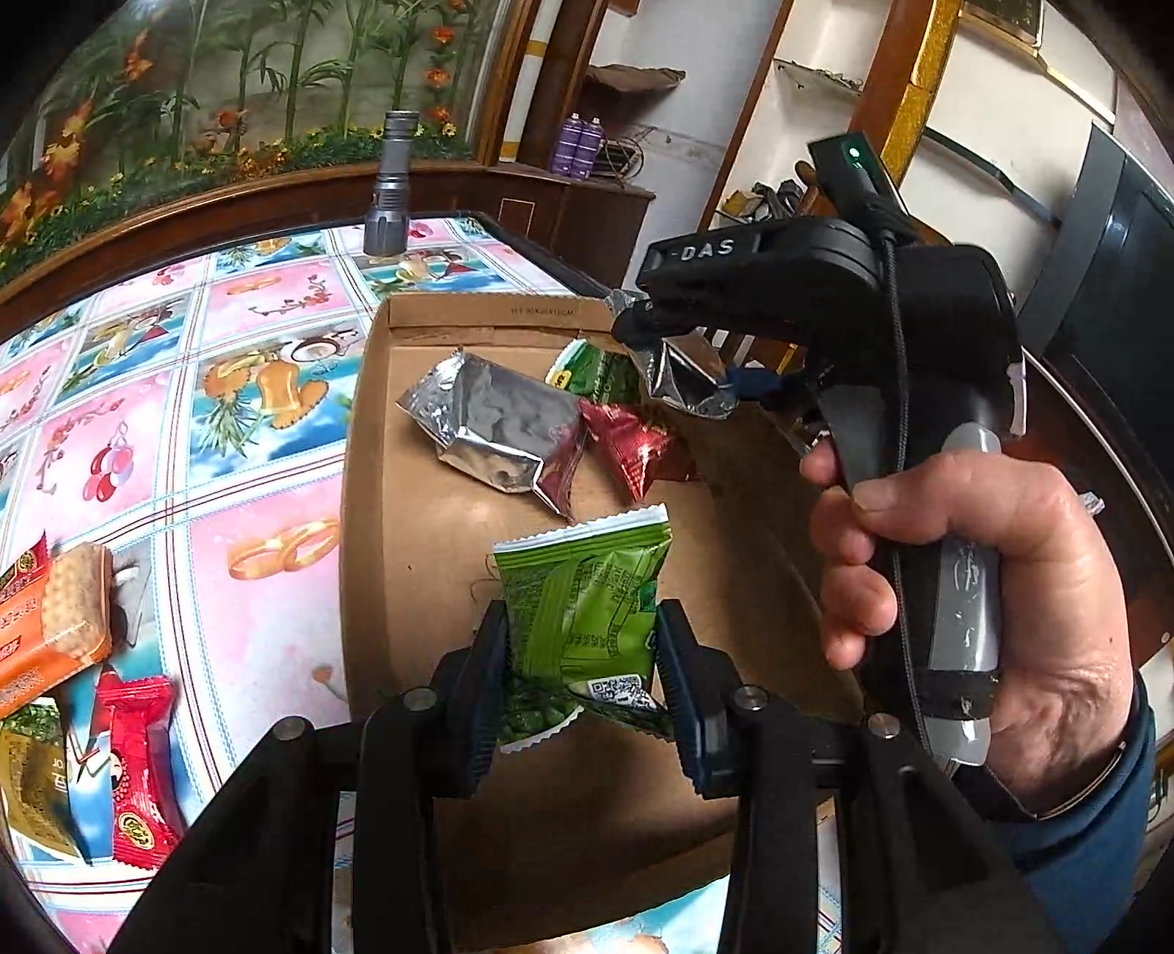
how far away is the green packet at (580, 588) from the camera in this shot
10.7 centimetres.
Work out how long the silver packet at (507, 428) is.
8.4 centimetres.
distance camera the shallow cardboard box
11.4 centimetres.
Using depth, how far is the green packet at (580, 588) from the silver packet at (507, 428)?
10.0 centimetres.
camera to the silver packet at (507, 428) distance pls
18.8 centimetres.
